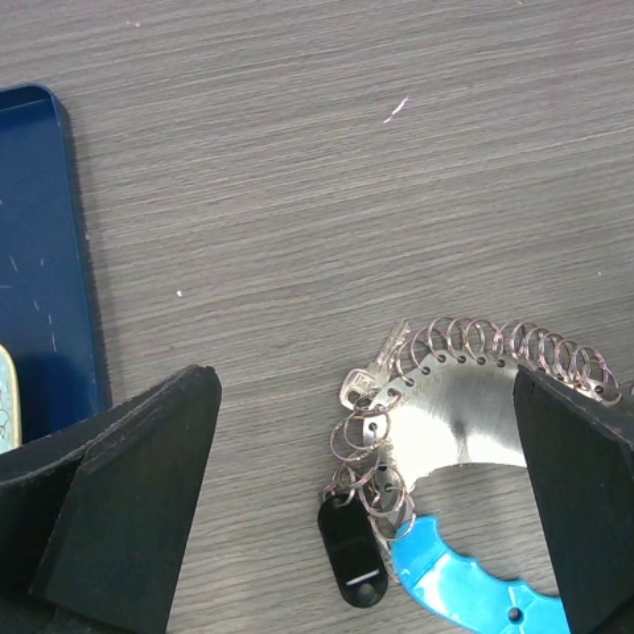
If you want to line up with the blue plastic segment located at [445, 581], is it a left or a right move? Tell me briefly.
Answer: My answer: right.
Question for the scene: gripper goes 70 mm ahead in its facing direction — is the silver curved plate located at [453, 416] still beyond it?
Answer: No.
distance from fingertips to the black-tagged key in millimetres? Answer in a sentence.
Answer: It measures 109 mm.
Is the silver curved plate right of the gripper or left of it? Answer in a sentence.
Answer: It's right for the silver curved plate.
